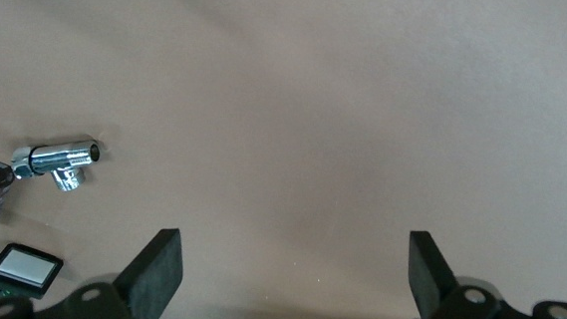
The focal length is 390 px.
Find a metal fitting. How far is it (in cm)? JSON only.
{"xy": [62, 160], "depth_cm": 29.9}
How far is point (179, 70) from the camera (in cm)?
29.4
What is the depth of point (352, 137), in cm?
33.1
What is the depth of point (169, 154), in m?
0.325
